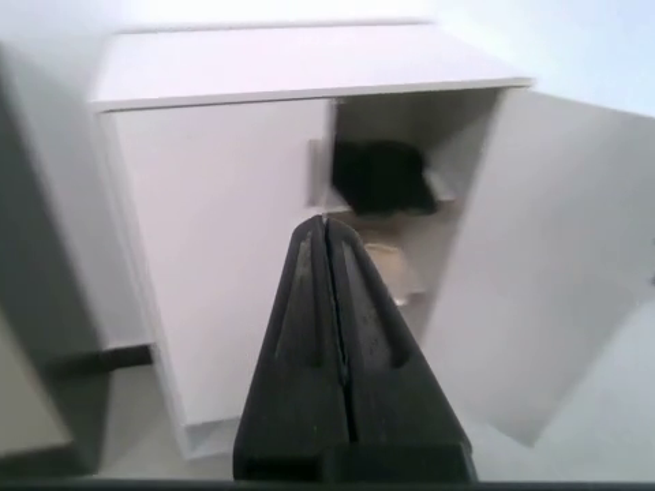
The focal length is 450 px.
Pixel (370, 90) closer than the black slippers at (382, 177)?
Yes
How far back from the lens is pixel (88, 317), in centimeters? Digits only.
86.0
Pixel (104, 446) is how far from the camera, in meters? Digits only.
0.874
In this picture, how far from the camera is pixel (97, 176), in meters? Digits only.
0.721
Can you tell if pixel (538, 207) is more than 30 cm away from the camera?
Yes
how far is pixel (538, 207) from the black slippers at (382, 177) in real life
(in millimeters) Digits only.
207
